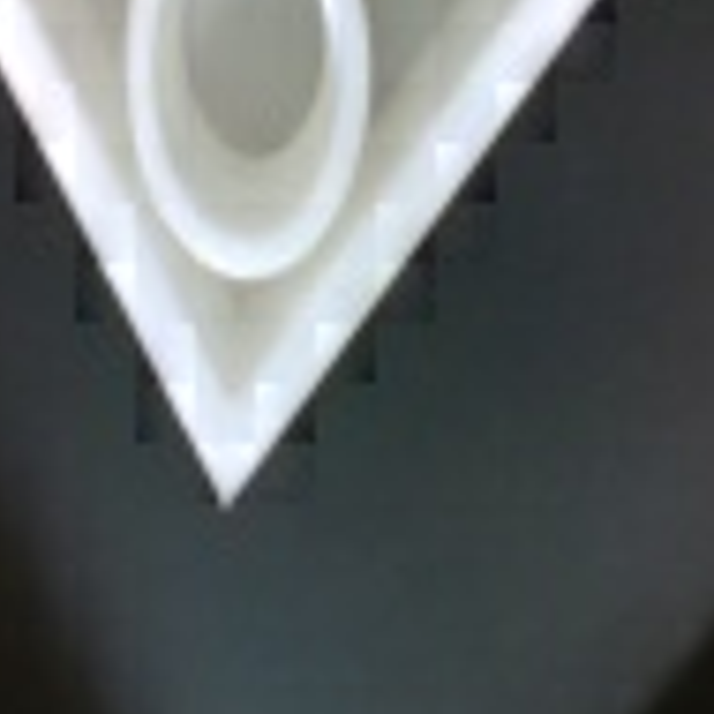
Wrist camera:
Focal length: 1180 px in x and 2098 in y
- which is deeper pixel [680, 529] or pixel [161, 93]
Tell me briefly.
- It's pixel [680, 529].
- Find the depth of pixel [229, 108]. Tell me briefly.
- Its depth is about 18.0 centimeters.
- Depth of pixel [18, 349] from the viewer? Tell me briefly.
- It's 18.7 centimeters away.
- How far back from the lens is pixel [567, 589]? Tell me briefly.
- It's 20.1 centimeters away.
- What's the depth of pixel [221, 78] in this frame? Tell me briefly.
- It's roughly 17.9 centimeters from the lens.
- Quick one: depth of pixel [567, 650]? Tell me briefly.
- The camera is 20.2 centimeters from pixel [567, 650].
- How far is pixel [18, 349] away from pixel [567, 650]? Tell me briefly.
- It's about 9.5 centimeters.
